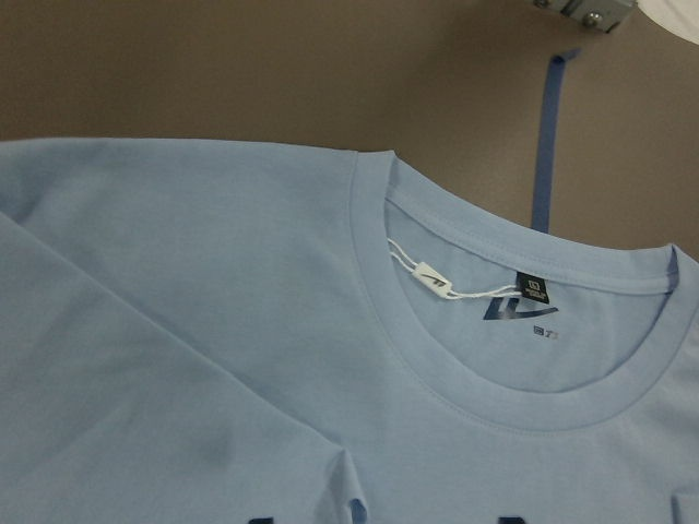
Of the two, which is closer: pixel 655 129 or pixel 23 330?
pixel 23 330

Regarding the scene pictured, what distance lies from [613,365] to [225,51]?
9.90 inches

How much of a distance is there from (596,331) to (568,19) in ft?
0.640

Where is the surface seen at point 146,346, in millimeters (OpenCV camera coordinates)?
(-82, 33, 205)

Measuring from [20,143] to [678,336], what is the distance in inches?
13.19

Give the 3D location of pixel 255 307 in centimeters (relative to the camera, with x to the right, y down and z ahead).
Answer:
(-4.1, 1.8, 22.0)

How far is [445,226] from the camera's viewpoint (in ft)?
0.837

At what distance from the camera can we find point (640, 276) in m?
0.278

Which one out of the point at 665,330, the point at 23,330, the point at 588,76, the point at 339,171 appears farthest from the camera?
the point at 588,76

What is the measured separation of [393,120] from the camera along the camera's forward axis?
0.264m

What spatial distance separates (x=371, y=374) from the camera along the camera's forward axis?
8.86 inches

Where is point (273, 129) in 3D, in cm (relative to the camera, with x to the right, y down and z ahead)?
(-3.7, -6.6, 24.5)

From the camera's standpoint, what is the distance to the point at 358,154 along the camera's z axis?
0.827 feet

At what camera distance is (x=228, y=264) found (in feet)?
0.725

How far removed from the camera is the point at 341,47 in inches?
10.50

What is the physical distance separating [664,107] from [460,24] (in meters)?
0.143

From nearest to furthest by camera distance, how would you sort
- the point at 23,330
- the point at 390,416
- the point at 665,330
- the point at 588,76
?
the point at 23,330 < the point at 390,416 < the point at 665,330 < the point at 588,76

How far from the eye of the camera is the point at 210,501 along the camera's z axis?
0.646ft

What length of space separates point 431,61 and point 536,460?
21.3 cm

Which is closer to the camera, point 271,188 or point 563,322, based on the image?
point 271,188

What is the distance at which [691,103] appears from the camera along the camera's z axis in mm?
326

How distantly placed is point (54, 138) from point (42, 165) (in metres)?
0.014

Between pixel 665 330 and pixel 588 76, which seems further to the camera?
pixel 588 76
